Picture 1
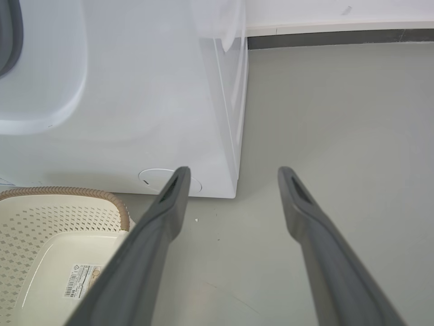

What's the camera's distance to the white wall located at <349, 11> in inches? 24.6 inches.
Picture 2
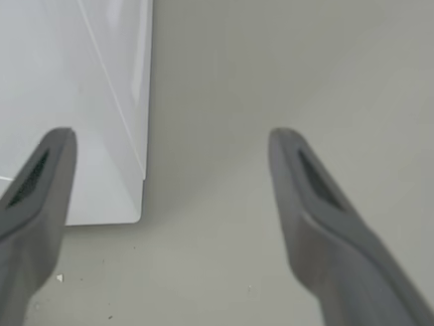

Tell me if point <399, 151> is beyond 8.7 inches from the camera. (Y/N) Y.
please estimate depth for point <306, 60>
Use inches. 22.0 inches.
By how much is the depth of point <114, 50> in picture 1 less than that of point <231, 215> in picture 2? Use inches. 10.9 inches.
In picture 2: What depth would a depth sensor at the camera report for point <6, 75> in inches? 9.8 inches.
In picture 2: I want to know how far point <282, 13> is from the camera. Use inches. 23.7 inches.
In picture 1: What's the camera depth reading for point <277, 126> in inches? 22.3 inches.
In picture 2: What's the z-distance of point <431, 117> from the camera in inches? 20.1 inches.
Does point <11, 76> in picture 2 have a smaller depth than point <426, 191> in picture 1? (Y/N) Y.
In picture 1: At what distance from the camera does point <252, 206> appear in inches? 18.0 inches.
